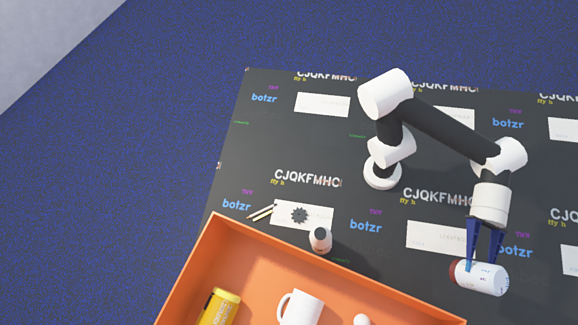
**Quick one: depth of the gear at 300,217, in mm? Answer in JSON.**
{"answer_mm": 981}

**The bottle at 320,240 or pixel 227,242: which one is farther away from the camera? Answer in JSON.**
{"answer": "pixel 227,242"}

**Depth to the jar at 480,276, please. Answer in mm. Answer in JSON.**
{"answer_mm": 713}

